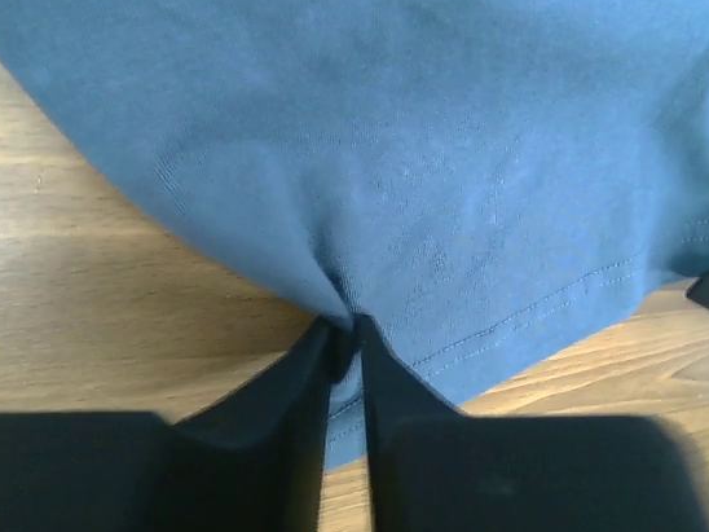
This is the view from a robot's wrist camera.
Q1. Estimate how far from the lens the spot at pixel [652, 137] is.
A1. roughly 0.177 meters

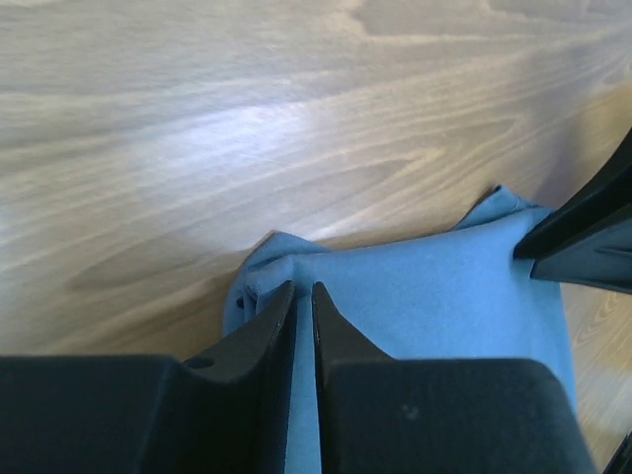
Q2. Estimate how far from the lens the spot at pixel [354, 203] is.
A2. roughly 0.184 meters

